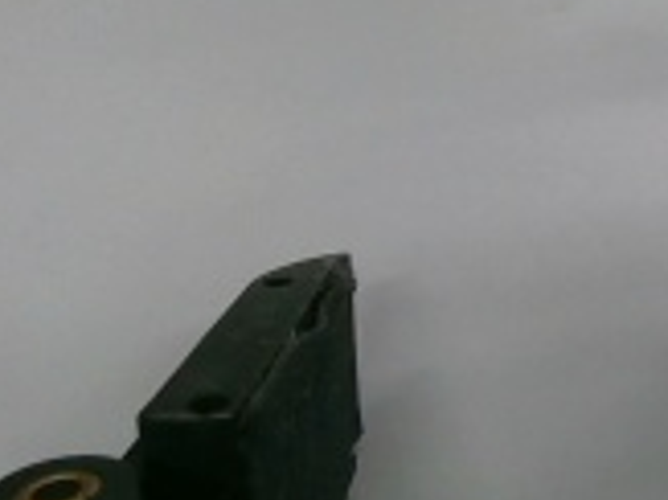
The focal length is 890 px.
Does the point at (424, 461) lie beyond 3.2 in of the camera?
yes
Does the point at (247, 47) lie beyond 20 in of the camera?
no
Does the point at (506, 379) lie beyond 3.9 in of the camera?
yes
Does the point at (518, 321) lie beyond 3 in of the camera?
yes
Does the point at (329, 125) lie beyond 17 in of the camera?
no
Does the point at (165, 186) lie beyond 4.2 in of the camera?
yes
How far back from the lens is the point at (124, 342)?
6.9 in or so.
